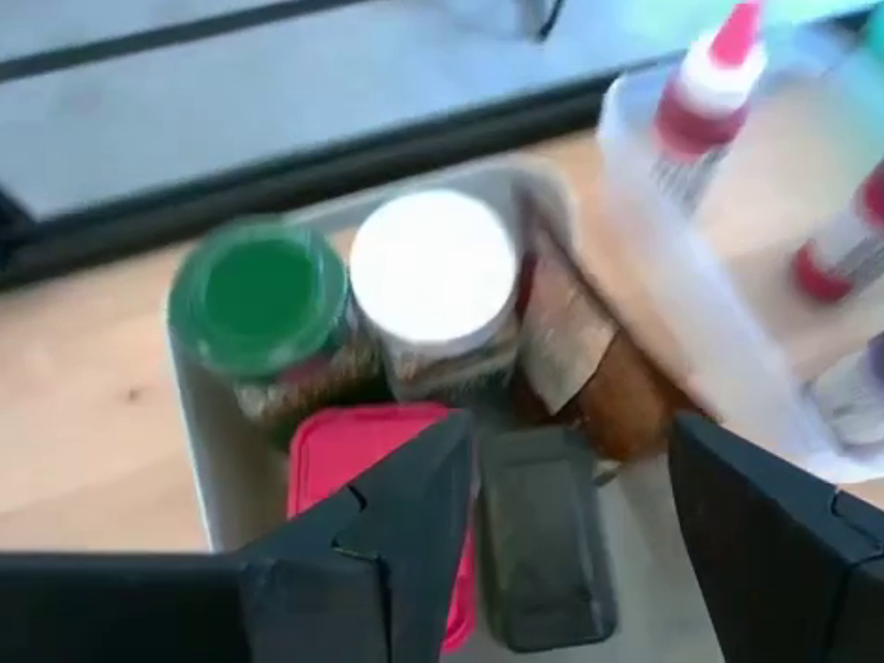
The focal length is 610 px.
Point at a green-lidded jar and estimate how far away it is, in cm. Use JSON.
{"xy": [259, 309], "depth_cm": 15.2}
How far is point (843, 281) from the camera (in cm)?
27.4
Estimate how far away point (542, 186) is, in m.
0.219
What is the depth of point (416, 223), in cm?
16.6
